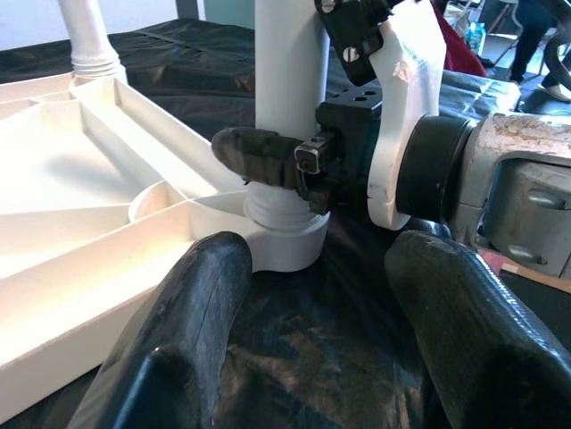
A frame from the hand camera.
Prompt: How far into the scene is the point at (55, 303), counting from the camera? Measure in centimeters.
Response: About 16 cm.

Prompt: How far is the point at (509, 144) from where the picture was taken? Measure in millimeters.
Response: About 121 mm.

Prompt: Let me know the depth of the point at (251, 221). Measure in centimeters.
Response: About 19 cm.

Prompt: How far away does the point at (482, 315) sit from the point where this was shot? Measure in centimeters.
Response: About 6 cm.

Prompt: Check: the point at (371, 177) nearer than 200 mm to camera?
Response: Yes.

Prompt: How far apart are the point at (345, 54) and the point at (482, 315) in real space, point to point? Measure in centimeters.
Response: About 10 cm.

